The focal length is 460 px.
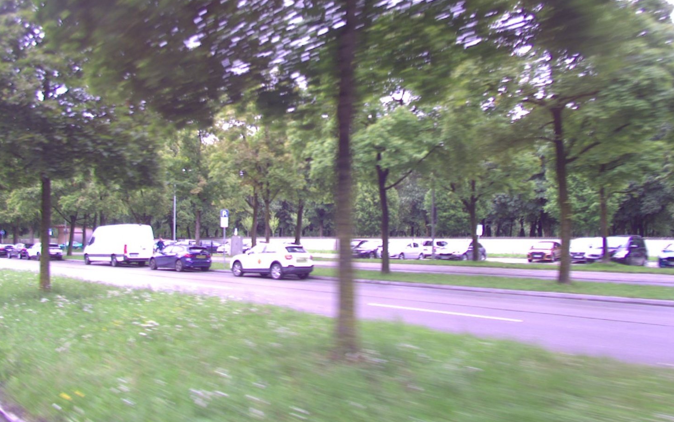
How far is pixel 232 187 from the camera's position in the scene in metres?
29.2

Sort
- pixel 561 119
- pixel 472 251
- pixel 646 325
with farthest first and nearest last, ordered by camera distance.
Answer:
pixel 472 251 → pixel 561 119 → pixel 646 325

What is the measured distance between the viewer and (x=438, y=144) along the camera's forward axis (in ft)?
53.9

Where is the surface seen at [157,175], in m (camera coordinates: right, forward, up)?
(-4.33, 11.01, 0.83)

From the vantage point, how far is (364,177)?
23.7 meters

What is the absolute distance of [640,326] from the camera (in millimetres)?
8342

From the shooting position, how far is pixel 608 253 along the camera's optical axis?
69.3 feet

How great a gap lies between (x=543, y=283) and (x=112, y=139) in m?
13.8

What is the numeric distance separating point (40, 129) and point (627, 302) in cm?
1469

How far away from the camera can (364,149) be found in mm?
16503

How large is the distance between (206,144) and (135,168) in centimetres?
2155

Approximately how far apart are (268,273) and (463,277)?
7952 millimetres

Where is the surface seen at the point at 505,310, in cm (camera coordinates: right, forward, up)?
(373, 1023, -215)

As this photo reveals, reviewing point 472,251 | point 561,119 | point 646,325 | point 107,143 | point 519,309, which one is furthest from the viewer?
point 472,251

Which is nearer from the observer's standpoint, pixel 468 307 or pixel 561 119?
pixel 468 307

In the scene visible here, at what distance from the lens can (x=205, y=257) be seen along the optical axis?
2471cm

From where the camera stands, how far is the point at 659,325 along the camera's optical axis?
329 inches

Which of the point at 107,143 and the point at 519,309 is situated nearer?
the point at 107,143

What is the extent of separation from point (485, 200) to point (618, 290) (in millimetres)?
36201

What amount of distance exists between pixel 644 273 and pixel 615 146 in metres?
5.18

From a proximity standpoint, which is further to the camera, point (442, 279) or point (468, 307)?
point (442, 279)

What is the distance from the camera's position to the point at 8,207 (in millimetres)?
45486

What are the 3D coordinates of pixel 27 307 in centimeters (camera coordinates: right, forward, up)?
(-572, 828, -173)
